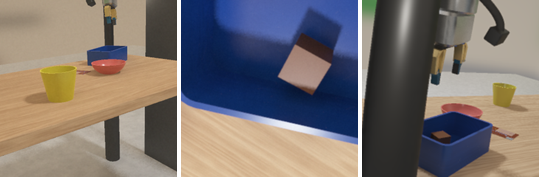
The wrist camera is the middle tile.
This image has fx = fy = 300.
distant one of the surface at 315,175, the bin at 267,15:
The surface at 315,175
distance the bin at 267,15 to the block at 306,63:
55 mm
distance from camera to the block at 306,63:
221 mm
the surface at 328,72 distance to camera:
253 mm
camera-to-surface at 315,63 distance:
219 mm
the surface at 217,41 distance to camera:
267 mm
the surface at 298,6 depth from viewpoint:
234 mm
